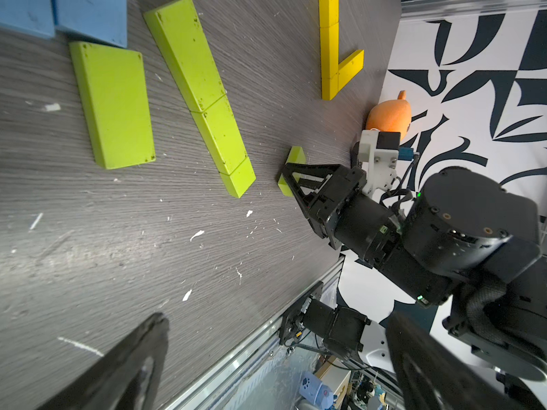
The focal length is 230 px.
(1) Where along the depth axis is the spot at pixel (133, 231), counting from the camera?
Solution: 167 mm
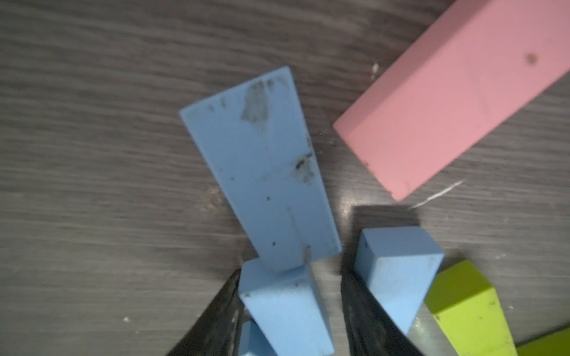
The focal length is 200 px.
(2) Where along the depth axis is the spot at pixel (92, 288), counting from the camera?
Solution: 89 mm
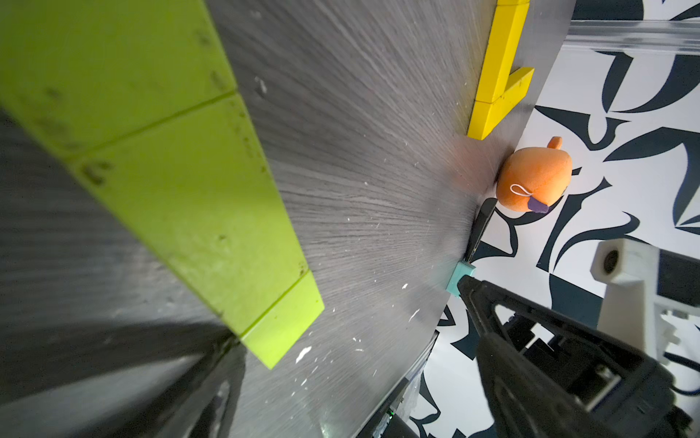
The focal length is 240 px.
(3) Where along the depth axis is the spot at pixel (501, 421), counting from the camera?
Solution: 83 mm
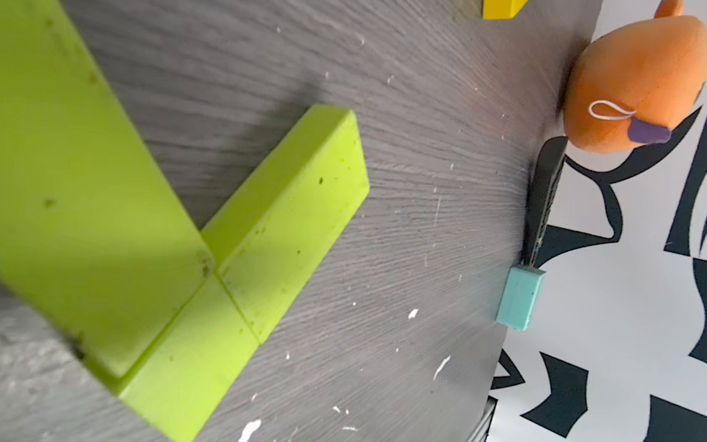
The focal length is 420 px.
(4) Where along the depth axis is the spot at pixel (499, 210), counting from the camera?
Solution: 382 mm
